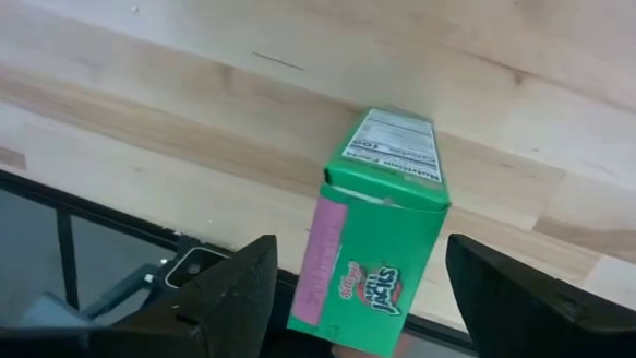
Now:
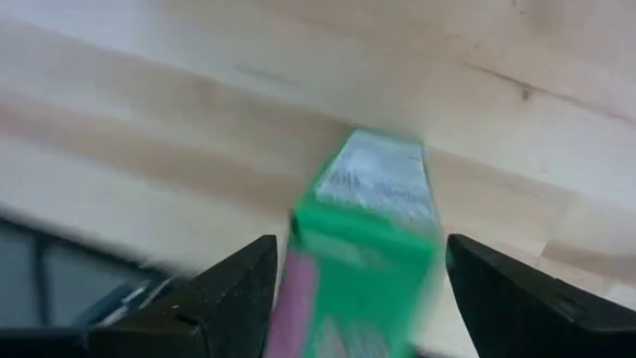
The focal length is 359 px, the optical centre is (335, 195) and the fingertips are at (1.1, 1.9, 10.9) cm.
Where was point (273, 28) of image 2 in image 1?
[285, 19]
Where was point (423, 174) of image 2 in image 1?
[434, 148]
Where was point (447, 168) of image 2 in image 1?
[453, 148]
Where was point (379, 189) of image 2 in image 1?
[396, 155]
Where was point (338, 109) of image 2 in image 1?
[349, 94]
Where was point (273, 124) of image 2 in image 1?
[287, 108]
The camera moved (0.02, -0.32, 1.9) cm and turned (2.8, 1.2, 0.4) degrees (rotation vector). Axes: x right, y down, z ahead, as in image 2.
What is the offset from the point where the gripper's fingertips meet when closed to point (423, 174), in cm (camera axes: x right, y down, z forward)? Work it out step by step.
Match in image 1: (434, 148)
Lens distortion: small
Corrected for the turn = (434, 148) rotated by (-2.8, -1.2, -0.4) degrees = (425, 165)
Shift in y = 165 - 174 = -9 px, too small to triangulate
Depth by eye ≈ 15.1 cm
Right of the camera = (x - centre x) × depth / focal length = (423 - 335) × 15.1 / 359 = 3.7 cm
Down from the camera = (y - centre y) × depth / focal length = (174 - 195) × 15.1 / 359 = -0.9 cm
Offset = (right, down, depth) - fingertips = (3.7, -0.9, 15.1) - (1.1, 1.9, 10.9) = (2.6, -2.8, 4.2) cm
Between the fingers? no
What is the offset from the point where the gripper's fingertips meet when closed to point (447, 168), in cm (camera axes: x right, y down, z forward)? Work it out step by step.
Match in image 1: (453, 148)
Lens distortion: small
Corrected for the turn = (453, 148) rotated by (-2.8, -1.2, -0.4) degrees = (444, 165)
Shift in x = 444 - 447 = -3 px, too small to triangulate
Depth by eye ≈ 20.2 cm
Right of the camera = (x - centre x) × depth / focal length = (447 - 335) × 20.2 / 359 = 6.3 cm
Down from the camera = (y - centre y) × depth / focal length = (168 - 195) × 20.2 / 359 = -1.5 cm
Offset = (right, down, depth) - fingertips = (6.3, -1.5, 20.2) - (1.1, 1.9, 10.9) = (5.2, -3.4, 9.3) cm
Between the fingers? no
